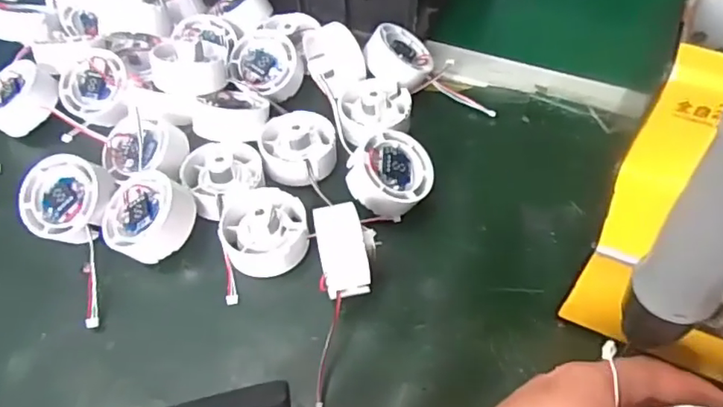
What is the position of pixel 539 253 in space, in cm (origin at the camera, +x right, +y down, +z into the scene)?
(11.5, 3.2, 36.1)

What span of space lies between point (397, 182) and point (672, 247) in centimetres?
18.5

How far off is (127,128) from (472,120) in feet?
0.838

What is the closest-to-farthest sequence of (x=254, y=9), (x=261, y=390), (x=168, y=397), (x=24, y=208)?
(x=261, y=390) < (x=168, y=397) < (x=24, y=208) < (x=254, y=9)

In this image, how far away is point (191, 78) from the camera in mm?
410

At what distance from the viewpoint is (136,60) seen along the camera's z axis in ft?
1.494

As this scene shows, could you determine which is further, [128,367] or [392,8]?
[392,8]

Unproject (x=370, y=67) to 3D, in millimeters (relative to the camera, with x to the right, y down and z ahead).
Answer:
(7, -106, 437)

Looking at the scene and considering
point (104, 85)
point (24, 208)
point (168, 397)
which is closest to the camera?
point (168, 397)

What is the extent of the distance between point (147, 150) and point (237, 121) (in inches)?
2.59

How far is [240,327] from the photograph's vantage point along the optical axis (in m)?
0.336

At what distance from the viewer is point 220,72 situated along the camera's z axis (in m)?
0.417

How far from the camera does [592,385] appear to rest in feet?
0.758

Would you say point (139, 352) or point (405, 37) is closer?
point (139, 352)

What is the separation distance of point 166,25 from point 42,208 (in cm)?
17.8

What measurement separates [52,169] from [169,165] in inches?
3.08

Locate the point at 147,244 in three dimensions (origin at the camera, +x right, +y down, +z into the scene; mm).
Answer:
(-130, 25, 341)

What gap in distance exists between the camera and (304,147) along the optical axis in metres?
0.398

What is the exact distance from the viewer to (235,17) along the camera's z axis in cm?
46.8

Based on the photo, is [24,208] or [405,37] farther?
[405,37]

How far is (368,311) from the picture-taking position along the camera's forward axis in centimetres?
33.2

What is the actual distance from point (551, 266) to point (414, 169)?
0.355ft

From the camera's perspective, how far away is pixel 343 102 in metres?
0.429
